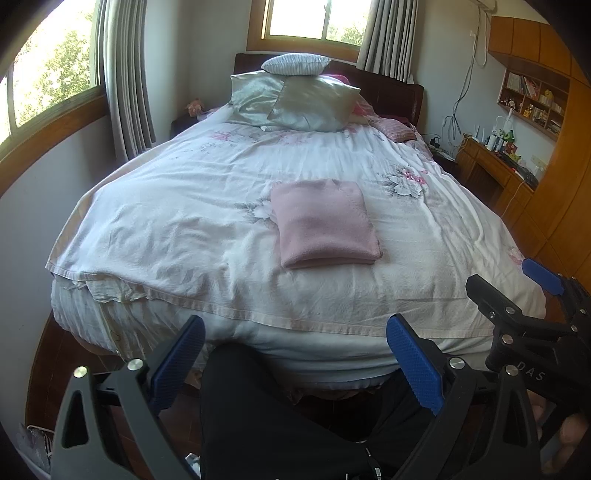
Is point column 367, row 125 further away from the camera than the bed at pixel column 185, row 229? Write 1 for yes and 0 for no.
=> 1
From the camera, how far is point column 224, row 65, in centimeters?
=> About 155.6 centimeters.
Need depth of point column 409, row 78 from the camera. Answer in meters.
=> About 1.451 meters.
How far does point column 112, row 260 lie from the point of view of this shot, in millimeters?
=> About 372 millimeters.
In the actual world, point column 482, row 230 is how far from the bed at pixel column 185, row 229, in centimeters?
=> About 95.5 centimeters.
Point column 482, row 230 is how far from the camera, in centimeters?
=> About 63.1 centimeters.
